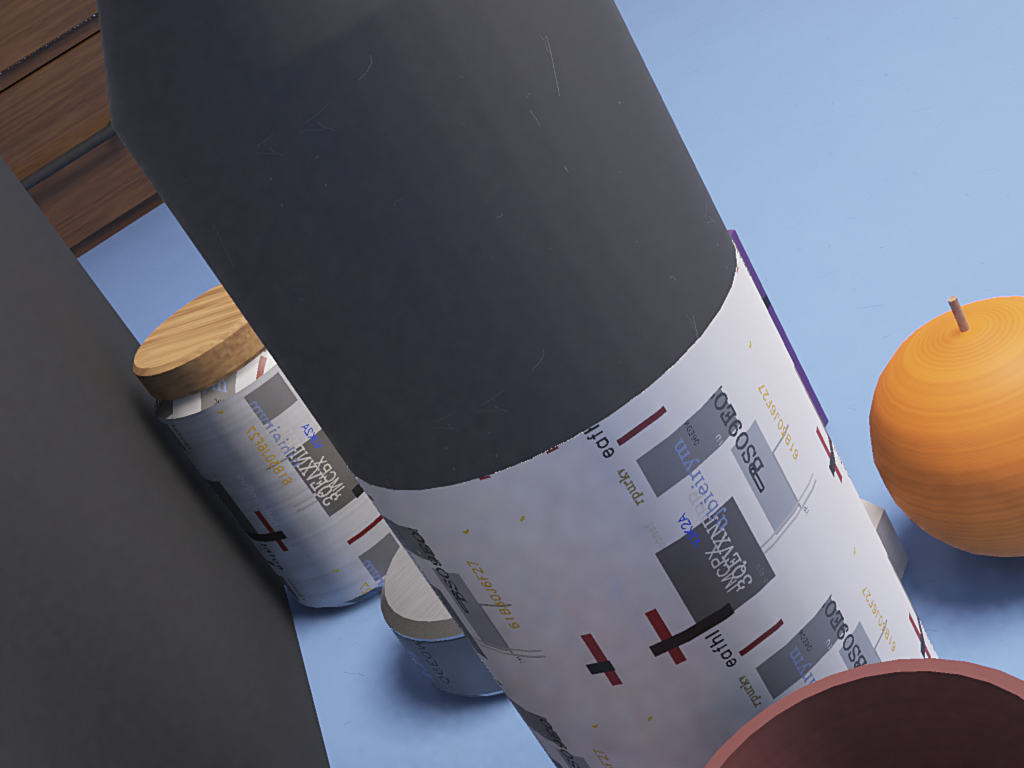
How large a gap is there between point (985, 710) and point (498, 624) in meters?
0.09

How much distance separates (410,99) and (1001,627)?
0.24m

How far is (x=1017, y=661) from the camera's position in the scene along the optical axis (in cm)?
35.2

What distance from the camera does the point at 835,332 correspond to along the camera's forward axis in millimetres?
528

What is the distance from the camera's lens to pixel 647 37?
0.99 m

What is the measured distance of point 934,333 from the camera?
0.37 meters

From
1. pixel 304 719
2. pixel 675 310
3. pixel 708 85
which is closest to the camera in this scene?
pixel 675 310

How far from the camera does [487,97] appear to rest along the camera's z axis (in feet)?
0.69

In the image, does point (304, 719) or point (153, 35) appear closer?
point (153, 35)

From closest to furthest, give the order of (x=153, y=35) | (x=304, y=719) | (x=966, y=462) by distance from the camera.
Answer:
(x=153, y=35), (x=966, y=462), (x=304, y=719)

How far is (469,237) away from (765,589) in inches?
3.56

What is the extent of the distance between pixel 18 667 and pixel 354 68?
0.14m

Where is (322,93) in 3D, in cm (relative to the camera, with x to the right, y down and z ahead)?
(-2.8, -4.3, 20.4)

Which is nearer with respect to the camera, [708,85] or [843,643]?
[843,643]

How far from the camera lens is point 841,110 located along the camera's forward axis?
0.70 m

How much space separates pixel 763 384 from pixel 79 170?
46.29 inches

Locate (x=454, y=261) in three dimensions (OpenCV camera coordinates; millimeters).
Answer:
(-9, -19, 217)

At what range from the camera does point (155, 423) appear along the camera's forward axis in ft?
1.75

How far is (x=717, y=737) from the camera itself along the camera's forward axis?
0.26m

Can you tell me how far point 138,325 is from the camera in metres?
1.03

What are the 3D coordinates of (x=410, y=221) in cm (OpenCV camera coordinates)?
(-1.6, -2.5, 21.3)

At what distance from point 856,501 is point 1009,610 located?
0.11m

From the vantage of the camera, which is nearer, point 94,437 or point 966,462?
point 966,462
